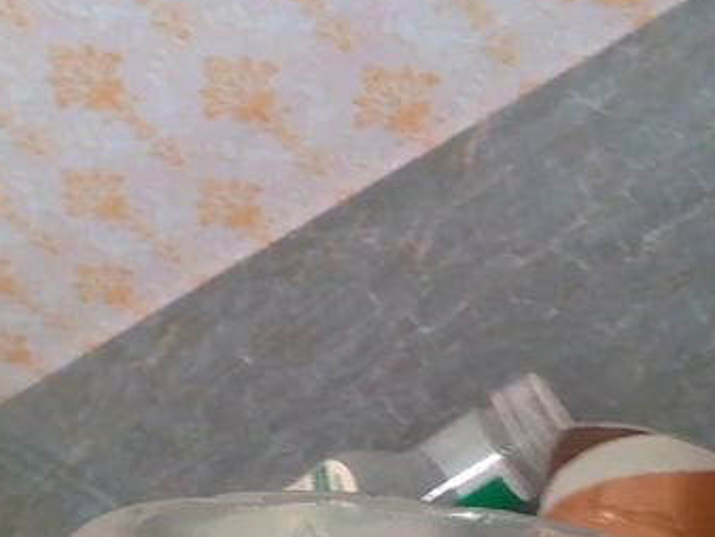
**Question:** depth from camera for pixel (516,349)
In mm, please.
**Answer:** Roughly 380 mm from the viewpoint.

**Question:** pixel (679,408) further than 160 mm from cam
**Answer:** Yep

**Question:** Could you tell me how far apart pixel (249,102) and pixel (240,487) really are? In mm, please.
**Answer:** My estimate is 234 mm.

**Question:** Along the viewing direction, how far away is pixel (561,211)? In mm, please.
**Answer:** 416 mm.

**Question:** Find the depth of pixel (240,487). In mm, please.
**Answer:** Close to 451 mm.

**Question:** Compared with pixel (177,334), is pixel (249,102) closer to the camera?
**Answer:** Yep

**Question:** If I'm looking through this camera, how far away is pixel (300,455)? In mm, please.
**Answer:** About 434 mm from the camera.

